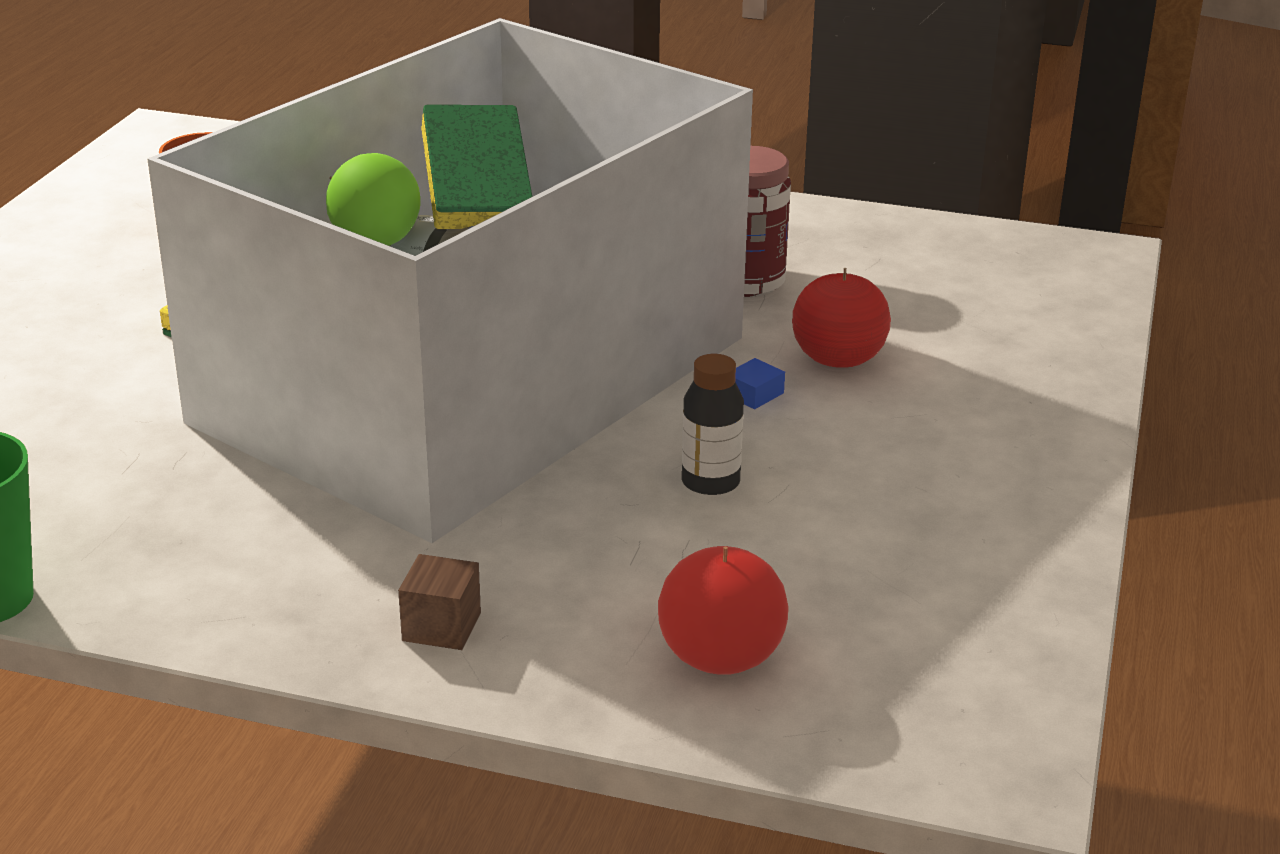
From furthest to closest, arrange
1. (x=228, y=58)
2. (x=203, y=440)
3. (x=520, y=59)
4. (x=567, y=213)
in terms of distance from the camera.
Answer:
(x=228, y=58) > (x=520, y=59) > (x=203, y=440) > (x=567, y=213)

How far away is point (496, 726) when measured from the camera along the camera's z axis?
3.763 ft

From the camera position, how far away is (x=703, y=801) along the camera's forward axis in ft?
3.66

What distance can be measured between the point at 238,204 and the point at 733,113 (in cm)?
39.2

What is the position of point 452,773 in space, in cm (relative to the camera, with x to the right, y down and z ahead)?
(-22.3, 41.2, 222.8)

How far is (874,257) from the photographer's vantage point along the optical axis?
1.70 metres

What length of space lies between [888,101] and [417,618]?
1.32m

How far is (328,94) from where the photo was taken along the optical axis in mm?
1447

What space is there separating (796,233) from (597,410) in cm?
39.9

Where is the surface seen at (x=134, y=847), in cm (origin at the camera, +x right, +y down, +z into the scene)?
(-57.1, 47.5, 211.8)

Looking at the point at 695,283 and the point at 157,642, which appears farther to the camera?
the point at 695,283

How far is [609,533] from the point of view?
4.344ft

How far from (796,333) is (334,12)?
10.688ft

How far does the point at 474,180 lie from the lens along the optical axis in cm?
141.1

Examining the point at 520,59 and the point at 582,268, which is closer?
the point at 582,268

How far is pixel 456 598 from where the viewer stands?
1.19 m

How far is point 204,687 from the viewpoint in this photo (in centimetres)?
118.8

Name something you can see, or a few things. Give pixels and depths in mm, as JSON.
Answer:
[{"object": "block", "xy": [439, 601], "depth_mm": 1193}]
